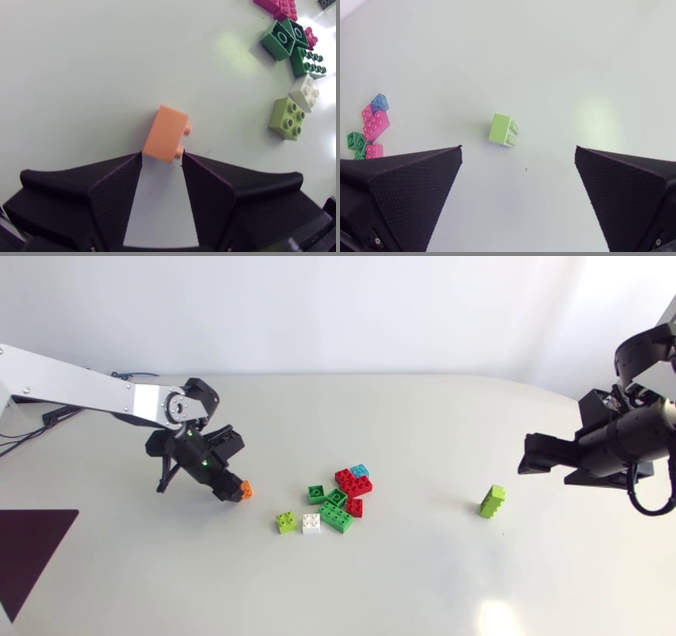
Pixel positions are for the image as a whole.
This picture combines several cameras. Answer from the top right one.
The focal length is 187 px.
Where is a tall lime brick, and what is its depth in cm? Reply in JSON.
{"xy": [503, 129], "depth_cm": 19.8}
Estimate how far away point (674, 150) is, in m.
0.223
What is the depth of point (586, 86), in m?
0.268
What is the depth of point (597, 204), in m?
0.086
